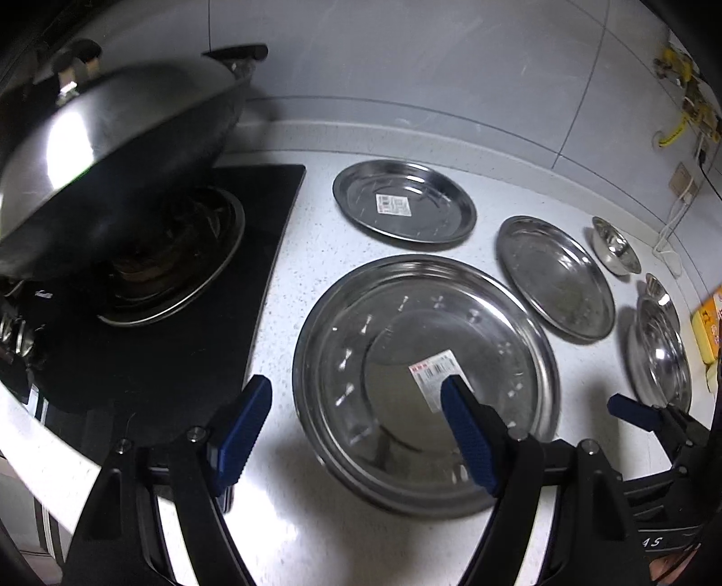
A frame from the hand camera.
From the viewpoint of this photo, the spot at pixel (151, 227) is 0.15 m away.
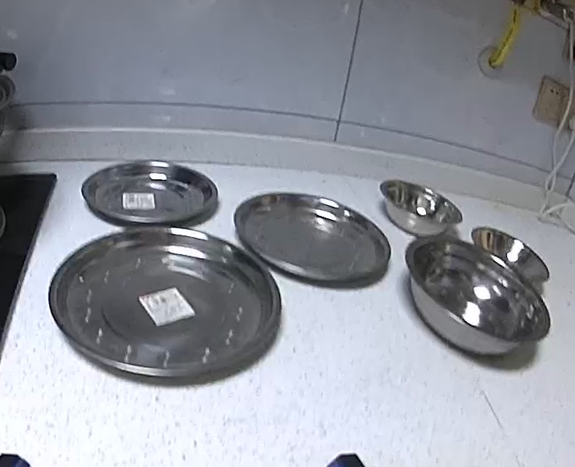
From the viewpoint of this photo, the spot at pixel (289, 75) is 0.69 m away.
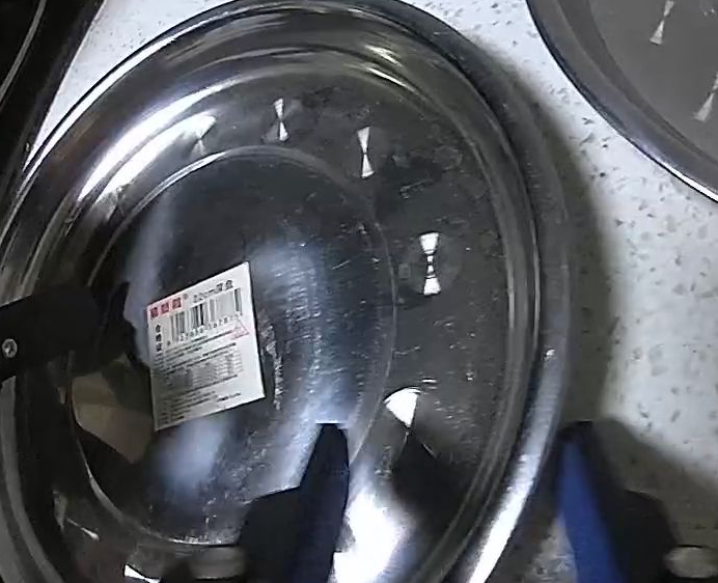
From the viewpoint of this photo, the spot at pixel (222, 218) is 0.19 m away.
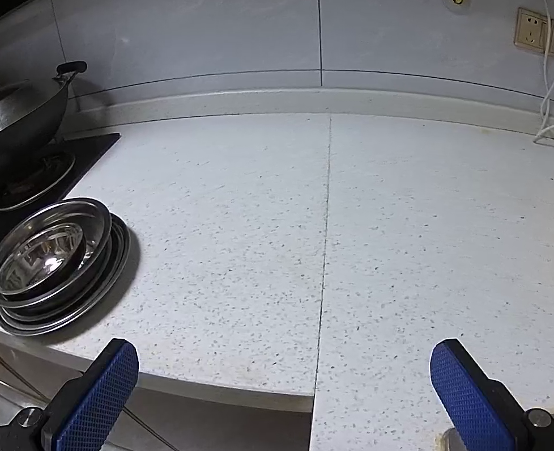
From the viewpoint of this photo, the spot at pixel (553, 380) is 0.22 m away.
